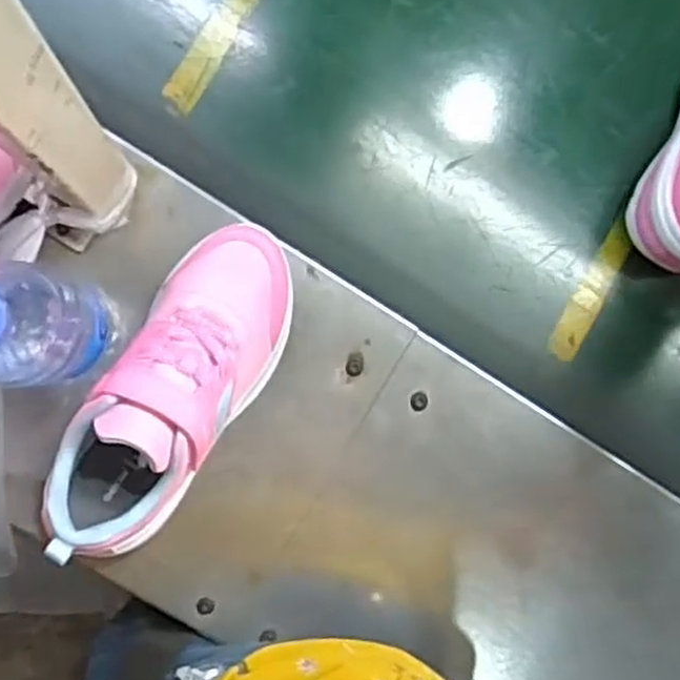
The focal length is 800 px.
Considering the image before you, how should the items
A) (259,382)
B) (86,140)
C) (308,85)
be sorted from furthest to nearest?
(308,85) > (259,382) > (86,140)

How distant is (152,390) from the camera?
18.93 inches

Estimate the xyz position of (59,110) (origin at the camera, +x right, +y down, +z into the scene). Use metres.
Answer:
(-0.132, -0.108, 0.379)

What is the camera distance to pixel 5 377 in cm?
53.3

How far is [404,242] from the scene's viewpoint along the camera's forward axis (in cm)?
65.1

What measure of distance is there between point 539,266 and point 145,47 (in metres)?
0.353

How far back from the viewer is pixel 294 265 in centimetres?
60.2

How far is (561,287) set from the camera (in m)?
0.650

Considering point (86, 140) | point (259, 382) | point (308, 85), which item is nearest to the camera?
point (86, 140)

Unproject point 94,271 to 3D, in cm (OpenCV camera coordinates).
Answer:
(-17.9, -5.0, 58.6)

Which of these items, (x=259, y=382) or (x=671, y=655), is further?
(x=671, y=655)

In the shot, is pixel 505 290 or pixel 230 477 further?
pixel 505 290

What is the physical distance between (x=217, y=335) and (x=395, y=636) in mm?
282

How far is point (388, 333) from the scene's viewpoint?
0.603 meters

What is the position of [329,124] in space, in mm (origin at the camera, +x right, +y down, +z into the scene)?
(-8, -172, 635)

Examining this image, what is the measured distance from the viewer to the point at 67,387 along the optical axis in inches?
22.20

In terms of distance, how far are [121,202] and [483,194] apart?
0.284 meters

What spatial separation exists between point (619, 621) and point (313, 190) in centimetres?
43.2

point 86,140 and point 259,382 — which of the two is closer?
point 86,140

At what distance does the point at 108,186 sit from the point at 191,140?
10.9cm

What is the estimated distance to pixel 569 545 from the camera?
643mm

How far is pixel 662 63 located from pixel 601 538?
1.311 feet

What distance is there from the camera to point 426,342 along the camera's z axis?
60.5 centimetres
